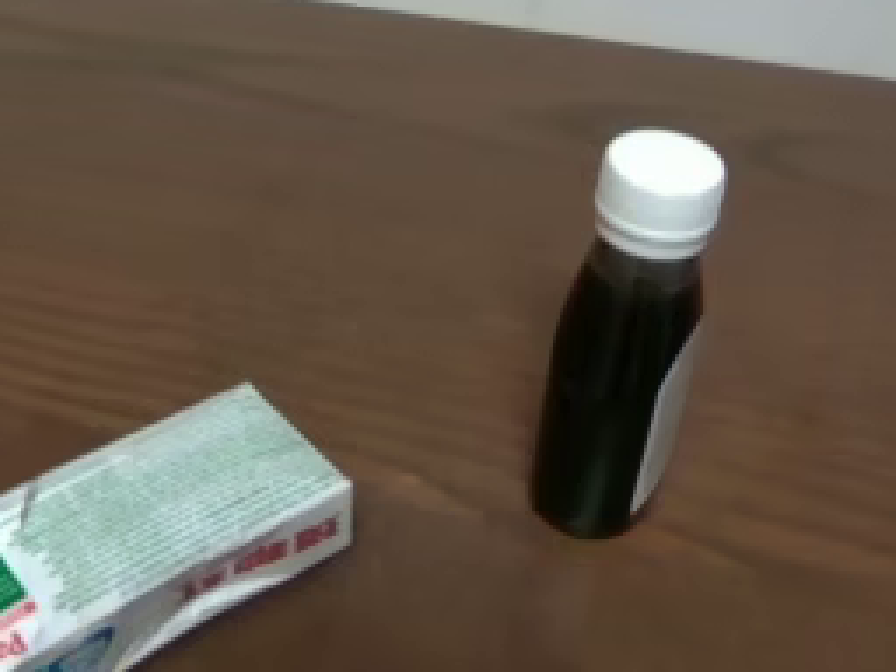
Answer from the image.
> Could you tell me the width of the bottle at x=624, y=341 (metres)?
0.033 m
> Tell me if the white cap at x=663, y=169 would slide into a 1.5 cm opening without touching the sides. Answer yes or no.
No
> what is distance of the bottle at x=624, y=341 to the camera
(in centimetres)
28.6 cm
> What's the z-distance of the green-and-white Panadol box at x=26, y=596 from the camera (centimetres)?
25.5 cm
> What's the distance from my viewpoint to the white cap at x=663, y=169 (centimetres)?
27.0 cm
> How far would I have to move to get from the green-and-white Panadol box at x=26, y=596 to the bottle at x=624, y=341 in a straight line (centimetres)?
15.4 cm
